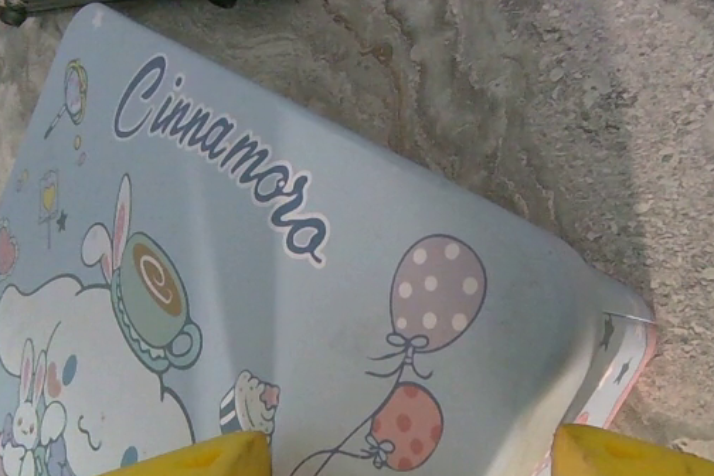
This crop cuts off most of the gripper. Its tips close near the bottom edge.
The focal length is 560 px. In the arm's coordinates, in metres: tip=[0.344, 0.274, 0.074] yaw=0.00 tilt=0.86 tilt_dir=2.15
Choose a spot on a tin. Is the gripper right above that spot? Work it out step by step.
Tin: at (308, 316)
Going straight down, the gripper lands at: (415, 454)
Gap right in the image: about -0.015 m
Gap up in the image: about 0.023 m
Image right, in the arm's axes = (cos(yaw), sin(yaw)) = (cos(0.00), sin(0.00)) = (1.000, 0.000)
Image up, in the arm's axes = (-sin(yaw), cos(yaw)) = (0.000, 1.000)
Move = gap right * image right + gap up * image up = -0.015 * (1.000, 0.000) + 0.023 * (0.000, 1.000) = (-0.015, 0.023) m
Target = tip + move = (0.344, 0.274) + (-0.015, 0.023) = (0.329, 0.297) m
Distance to move = sqrt((-0.015)^2 + 0.023^2) = 0.027 m
Lined up (within 0.02 m)? 0.027 >= 0.02, so no
